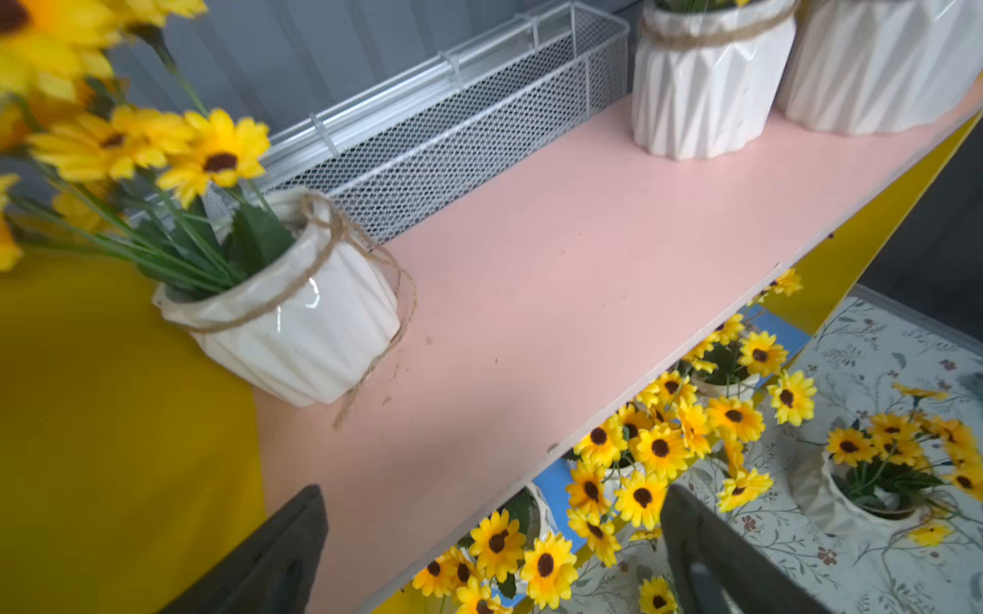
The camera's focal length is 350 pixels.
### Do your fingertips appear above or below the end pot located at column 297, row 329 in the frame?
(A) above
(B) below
B

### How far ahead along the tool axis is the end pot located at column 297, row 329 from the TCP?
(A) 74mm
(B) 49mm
A

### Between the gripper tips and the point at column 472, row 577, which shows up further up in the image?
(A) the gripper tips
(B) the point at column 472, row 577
A

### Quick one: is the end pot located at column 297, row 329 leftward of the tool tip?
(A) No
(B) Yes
B

